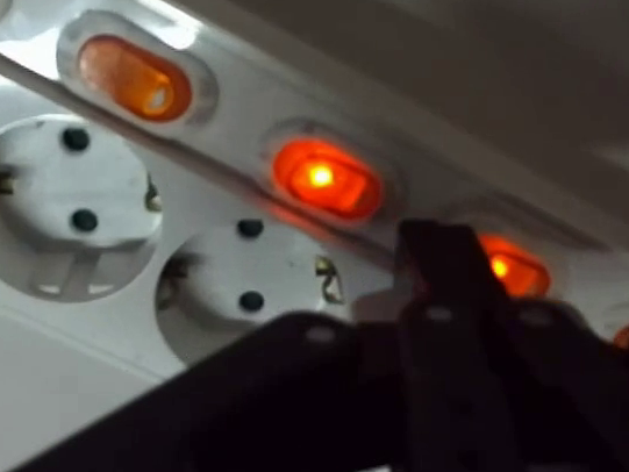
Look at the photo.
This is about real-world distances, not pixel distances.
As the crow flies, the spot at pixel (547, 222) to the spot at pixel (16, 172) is 11 cm.
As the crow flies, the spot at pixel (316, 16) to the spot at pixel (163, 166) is 5 cm.
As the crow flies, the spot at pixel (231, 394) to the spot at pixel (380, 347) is 3 cm.
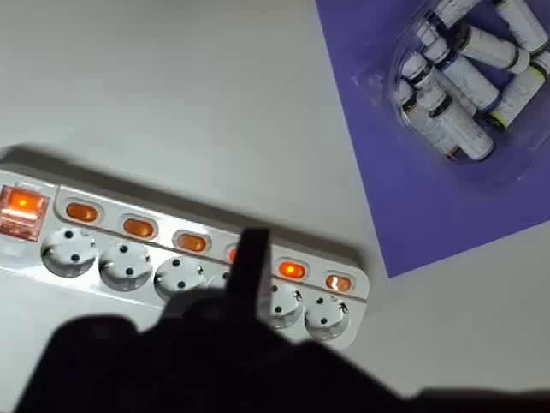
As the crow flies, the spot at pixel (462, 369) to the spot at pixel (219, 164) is 31 cm.
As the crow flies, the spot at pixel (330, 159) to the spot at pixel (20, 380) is 31 cm.
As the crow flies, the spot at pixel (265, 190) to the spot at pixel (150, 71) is 13 cm.
